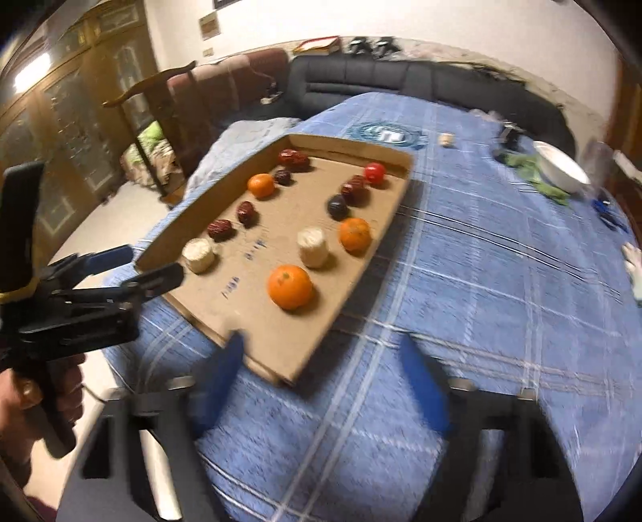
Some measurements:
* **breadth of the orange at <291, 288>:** 3.3 centimetres
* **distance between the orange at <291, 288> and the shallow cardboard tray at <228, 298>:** 6.6 centimetres
